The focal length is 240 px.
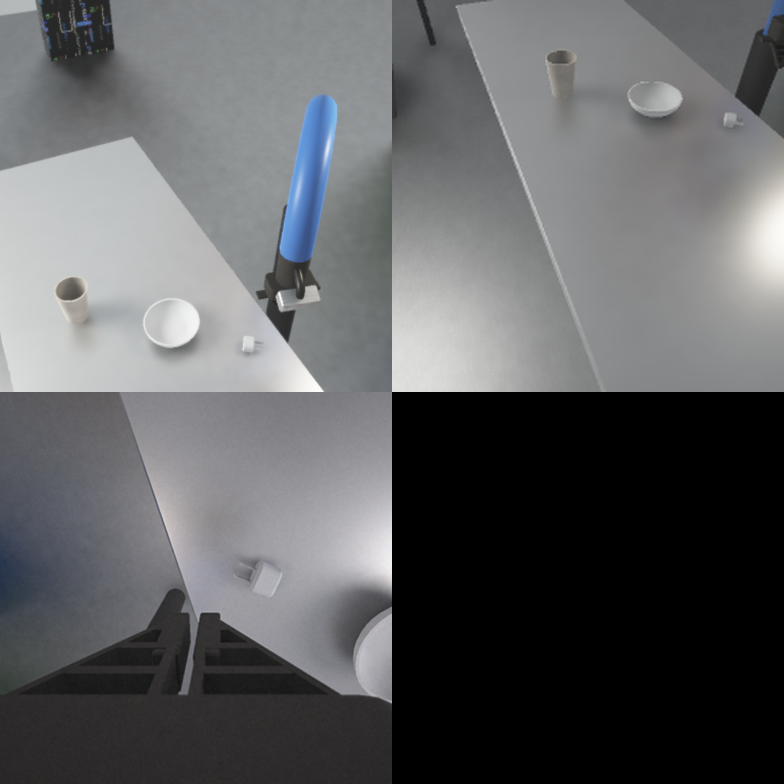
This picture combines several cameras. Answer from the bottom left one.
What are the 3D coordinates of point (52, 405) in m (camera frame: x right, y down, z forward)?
(-0.507, -0.651, 0.919)

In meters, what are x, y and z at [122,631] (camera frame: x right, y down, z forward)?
(-0.352, 0.212, 1.214)

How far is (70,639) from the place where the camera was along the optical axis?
125.6cm

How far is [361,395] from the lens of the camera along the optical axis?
173mm

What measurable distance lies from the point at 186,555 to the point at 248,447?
0.346 feet

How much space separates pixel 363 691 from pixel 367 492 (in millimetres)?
222

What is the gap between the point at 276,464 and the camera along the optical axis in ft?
0.641

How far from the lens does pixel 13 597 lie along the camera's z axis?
1.202 metres

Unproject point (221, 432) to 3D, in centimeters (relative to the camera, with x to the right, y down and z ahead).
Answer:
(2.1, -12.5, 19.2)

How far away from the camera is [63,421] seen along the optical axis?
93.2 cm

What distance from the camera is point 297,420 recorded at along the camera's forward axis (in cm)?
18.3

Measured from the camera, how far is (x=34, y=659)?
4.315ft

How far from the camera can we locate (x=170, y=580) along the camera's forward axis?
110.0cm

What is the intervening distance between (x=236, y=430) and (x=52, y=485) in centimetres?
105.1

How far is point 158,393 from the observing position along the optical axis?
18.8cm
